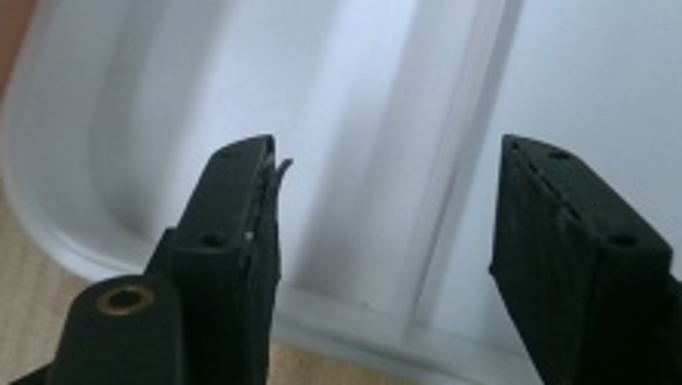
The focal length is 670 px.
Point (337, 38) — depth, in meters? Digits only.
0.142
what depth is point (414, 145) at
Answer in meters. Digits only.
0.142
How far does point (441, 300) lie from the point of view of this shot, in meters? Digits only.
0.141
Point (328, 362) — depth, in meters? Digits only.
0.141
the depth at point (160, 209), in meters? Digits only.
0.141
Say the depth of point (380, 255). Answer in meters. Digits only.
0.141
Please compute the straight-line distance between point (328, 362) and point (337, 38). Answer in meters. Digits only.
0.069
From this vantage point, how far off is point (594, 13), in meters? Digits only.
0.142
